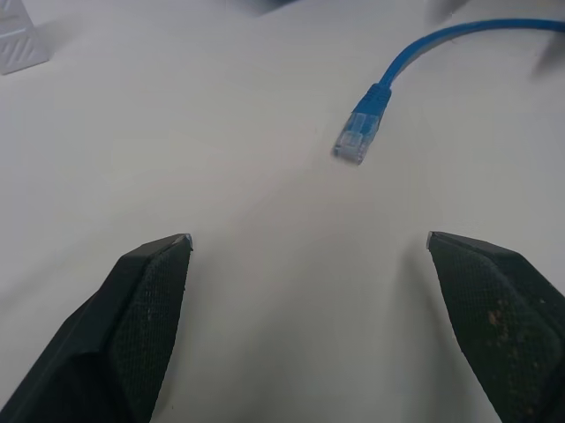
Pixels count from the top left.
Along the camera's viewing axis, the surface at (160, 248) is 0.084 metres out.
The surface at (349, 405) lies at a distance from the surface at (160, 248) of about 0.065 metres.
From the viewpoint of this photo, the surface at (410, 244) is 0.121 metres away.
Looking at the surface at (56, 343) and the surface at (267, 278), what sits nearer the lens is the surface at (56, 343).
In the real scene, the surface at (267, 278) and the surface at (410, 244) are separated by 0.051 metres, point to point.
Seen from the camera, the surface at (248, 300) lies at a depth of 0.107 metres.
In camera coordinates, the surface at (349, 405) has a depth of 0.093 metres.
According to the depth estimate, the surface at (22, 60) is 0.157 metres from the camera.
